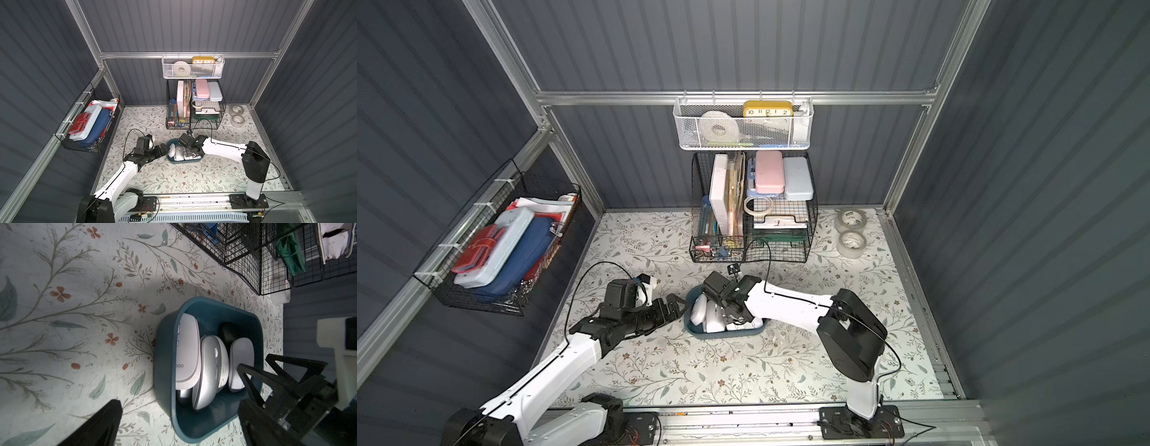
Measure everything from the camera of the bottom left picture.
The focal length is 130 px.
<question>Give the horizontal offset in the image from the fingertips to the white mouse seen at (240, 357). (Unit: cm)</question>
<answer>right 12.2cm</answer>
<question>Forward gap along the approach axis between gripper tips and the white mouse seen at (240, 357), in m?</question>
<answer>about 0.134m</answer>
